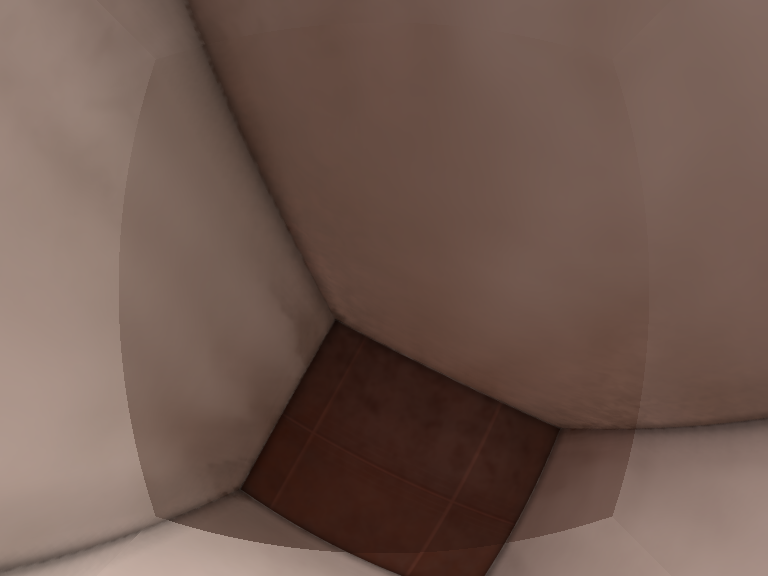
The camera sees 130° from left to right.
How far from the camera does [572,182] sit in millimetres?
164

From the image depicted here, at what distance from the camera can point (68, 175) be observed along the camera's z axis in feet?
0.467

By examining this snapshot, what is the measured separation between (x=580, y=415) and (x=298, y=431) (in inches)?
26.41

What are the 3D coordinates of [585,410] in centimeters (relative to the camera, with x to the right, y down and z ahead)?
(38.3, 23.3, 53.5)

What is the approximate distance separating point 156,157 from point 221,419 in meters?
0.455

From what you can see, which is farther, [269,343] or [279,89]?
[269,343]

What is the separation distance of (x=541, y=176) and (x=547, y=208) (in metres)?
0.027

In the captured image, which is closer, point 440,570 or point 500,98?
point 500,98

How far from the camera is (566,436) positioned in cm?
73.4

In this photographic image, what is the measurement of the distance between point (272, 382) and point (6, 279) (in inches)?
23.12

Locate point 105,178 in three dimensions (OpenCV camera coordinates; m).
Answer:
(-0.197, -0.077, 0.173)

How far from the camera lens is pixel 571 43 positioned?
0.322 feet

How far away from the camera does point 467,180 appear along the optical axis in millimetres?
211

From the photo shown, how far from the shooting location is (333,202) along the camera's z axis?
0.329 meters

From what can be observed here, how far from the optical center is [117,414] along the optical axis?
0.262 meters

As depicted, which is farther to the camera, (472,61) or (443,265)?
(443,265)

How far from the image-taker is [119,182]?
18.6cm

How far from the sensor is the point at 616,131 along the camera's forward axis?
0.121 metres

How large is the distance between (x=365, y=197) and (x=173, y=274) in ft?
0.660

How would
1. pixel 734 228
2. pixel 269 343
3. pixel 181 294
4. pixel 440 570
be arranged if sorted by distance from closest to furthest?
pixel 734 228 → pixel 181 294 → pixel 269 343 → pixel 440 570

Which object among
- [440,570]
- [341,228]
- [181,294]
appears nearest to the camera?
[181,294]

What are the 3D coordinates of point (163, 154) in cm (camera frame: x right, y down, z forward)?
(-17.5, -10.6, 21.4)

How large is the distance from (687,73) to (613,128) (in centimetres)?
4.8
